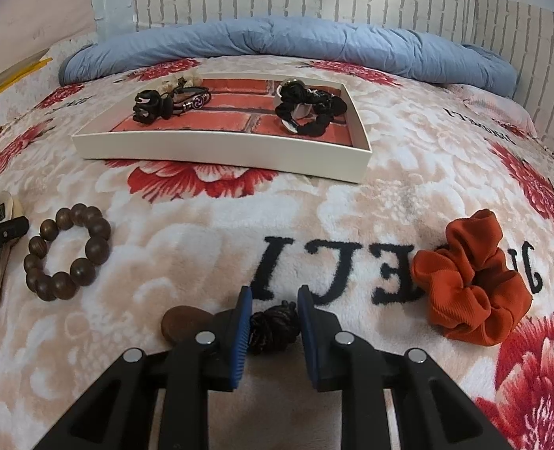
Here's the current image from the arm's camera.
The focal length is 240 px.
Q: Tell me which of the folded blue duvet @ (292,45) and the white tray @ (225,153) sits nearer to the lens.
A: white tray
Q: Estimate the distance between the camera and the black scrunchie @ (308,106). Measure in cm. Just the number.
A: 27.3
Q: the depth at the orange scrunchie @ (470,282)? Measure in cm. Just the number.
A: 10.9
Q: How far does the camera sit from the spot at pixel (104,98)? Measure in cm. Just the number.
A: 41.4
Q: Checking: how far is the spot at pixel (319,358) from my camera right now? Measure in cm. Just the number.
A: 6.9
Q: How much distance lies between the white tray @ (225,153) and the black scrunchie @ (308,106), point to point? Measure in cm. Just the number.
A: 13.7
